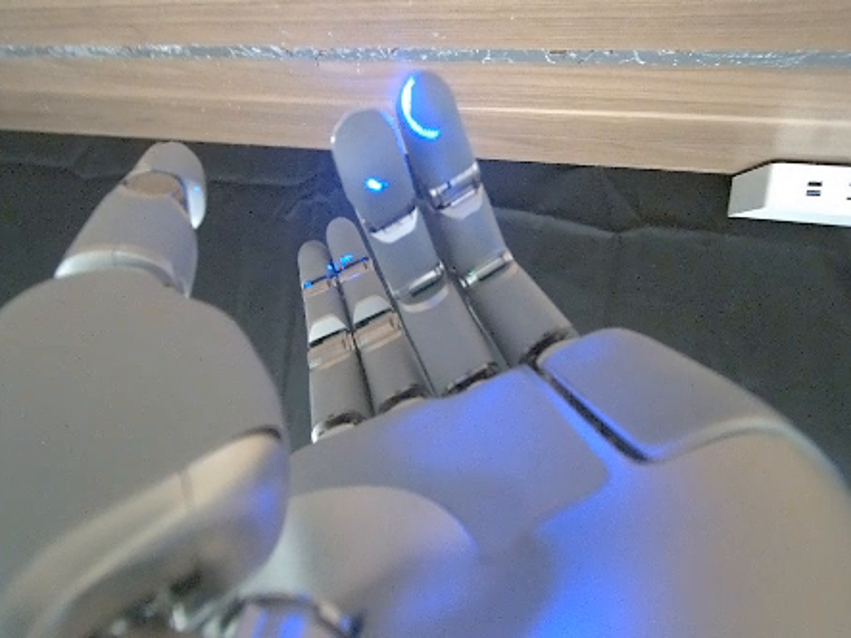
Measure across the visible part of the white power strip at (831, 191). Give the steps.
Actual size ~ 5.5 cm
Opposite edges: (830, 223), (833, 166)
Apparent size = sqrt((833 - 830)**2 + (223 - 166)**2) = 57 px
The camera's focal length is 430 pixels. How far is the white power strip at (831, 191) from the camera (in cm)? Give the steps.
Distance from the camera = focal length * actual size / apparent size = 430 * 5.5 / 57 = 41.5 cm
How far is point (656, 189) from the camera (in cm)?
51.5
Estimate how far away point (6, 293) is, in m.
0.715
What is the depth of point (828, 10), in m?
0.213
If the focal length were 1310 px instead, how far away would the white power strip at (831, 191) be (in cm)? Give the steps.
Distance from the camera = focal length * actual size / apparent size = 1310 * 5.5 / 57 = 126.4 cm
